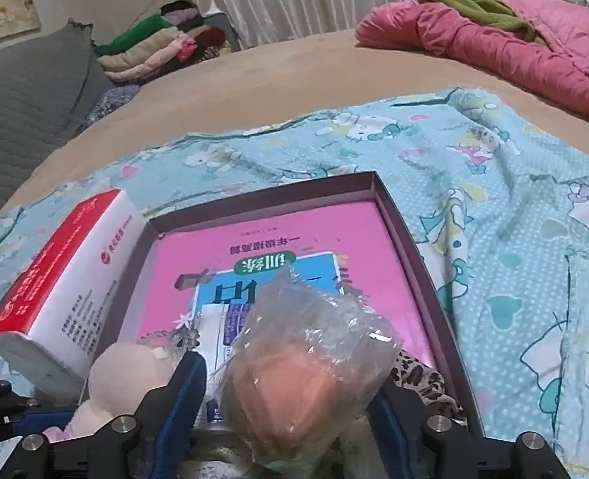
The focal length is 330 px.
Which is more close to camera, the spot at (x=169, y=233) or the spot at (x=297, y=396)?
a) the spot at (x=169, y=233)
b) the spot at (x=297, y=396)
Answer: b
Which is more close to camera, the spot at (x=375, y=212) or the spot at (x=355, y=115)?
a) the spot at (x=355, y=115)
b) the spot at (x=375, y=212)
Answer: b
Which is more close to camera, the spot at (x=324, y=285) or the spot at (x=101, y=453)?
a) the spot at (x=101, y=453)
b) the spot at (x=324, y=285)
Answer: a
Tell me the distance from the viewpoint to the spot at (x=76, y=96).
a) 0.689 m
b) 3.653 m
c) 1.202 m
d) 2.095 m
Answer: c
